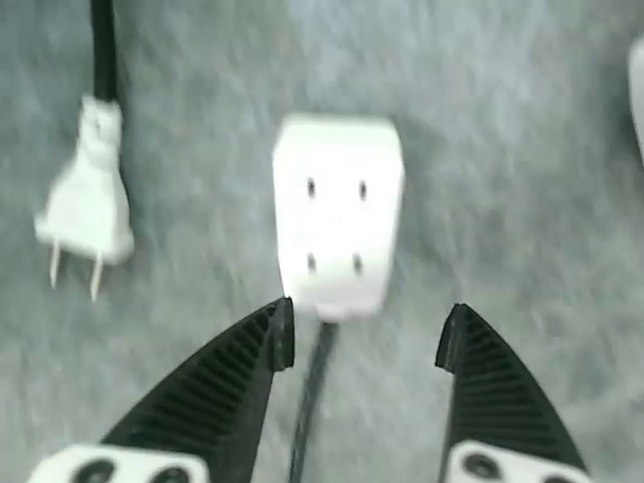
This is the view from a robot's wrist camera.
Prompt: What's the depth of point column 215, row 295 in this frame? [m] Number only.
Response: 0.155

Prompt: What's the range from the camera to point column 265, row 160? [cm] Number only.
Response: 14.1

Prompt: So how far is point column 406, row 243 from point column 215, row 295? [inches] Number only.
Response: 2.6

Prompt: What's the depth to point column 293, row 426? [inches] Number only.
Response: 7.0

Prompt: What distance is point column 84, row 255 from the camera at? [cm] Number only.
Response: 14.8

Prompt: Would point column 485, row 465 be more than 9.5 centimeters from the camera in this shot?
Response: No.

